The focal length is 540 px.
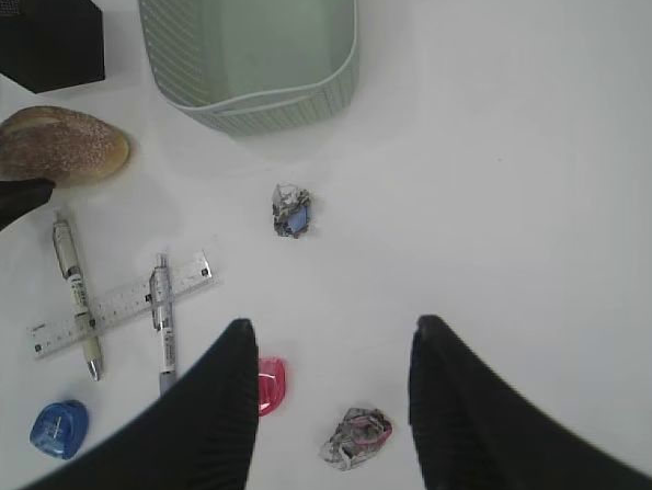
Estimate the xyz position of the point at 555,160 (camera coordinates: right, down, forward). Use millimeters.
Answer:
(177, -65, 411)

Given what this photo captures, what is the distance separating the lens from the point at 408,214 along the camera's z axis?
42.5 cm

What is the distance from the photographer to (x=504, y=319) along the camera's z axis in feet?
1.316

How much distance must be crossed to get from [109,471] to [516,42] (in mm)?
449

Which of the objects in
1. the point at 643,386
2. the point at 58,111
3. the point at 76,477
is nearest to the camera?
the point at 76,477

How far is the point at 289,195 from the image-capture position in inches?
16.26

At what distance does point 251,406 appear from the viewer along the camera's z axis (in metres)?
0.111

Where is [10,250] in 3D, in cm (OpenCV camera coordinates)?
(-27.6, 0.4, 48.0)

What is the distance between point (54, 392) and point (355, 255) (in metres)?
0.271

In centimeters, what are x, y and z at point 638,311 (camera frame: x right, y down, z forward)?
(22.3, 4.8, 38.6)

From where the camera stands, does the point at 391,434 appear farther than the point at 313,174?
No

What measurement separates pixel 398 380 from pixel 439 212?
133mm

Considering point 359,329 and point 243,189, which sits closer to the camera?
point 359,329

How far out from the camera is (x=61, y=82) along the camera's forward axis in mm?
489

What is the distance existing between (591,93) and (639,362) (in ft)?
0.666

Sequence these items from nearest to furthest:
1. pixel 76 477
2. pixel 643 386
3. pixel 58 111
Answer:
1. pixel 76 477
2. pixel 643 386
3. pixel 58 111

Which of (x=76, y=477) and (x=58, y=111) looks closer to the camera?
(x=76, y=477)

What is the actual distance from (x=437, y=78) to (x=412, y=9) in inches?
2.64

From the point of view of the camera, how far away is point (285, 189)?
41.3 centimetres

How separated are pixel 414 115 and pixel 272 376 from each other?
23.5 cm

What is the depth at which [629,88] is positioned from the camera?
409 millimetres

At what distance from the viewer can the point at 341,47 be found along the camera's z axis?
449mm

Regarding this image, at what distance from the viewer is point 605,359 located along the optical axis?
15.19 inches
